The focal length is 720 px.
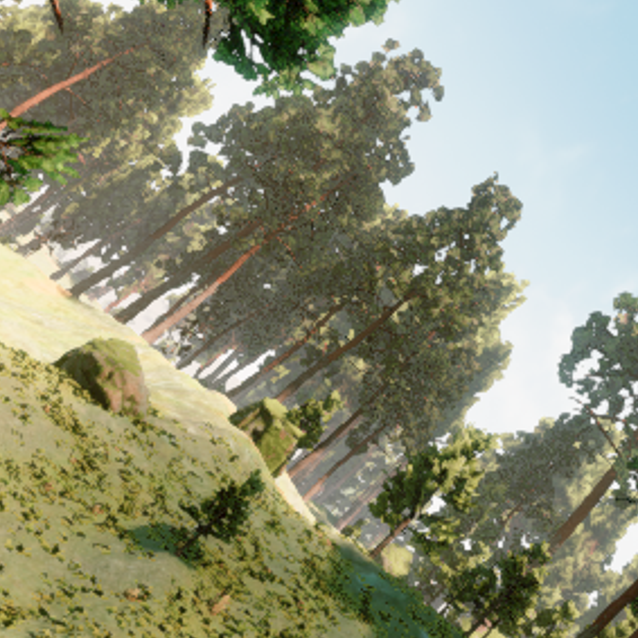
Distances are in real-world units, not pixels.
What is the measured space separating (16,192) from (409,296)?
56775 mm

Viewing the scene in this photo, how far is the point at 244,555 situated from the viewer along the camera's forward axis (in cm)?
3031

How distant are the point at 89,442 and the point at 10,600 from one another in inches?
418

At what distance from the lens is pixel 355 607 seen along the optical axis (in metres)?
31.9

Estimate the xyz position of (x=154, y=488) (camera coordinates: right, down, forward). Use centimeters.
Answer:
(-630, 683, 3170)

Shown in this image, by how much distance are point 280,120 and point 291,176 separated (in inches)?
217

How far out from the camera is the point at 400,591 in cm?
3556

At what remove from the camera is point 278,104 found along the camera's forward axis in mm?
76613

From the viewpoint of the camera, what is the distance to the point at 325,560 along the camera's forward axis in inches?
1357

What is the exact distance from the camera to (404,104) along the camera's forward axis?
77.5 metres

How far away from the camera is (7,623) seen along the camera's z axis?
20.3 metres

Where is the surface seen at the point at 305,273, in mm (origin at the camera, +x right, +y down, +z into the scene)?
(-674, -4308, 68698)

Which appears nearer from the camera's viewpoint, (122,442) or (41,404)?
(41,404)

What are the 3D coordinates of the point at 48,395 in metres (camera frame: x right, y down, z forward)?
(-10.37, 2.99, 31.86)

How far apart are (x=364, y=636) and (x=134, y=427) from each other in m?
13.6

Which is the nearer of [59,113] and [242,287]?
[242,287]

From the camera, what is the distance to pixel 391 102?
7114 centimetres

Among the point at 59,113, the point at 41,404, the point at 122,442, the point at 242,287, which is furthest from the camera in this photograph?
the point at 59,113

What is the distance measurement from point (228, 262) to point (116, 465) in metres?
48.5

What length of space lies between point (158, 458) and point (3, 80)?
172 ft

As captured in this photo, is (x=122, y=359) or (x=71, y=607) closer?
(x=71, y=607)

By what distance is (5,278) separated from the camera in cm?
6228

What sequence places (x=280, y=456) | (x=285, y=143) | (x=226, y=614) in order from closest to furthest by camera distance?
(x=226, y=614) → (x=280, y=456) → (x=285, y=143)
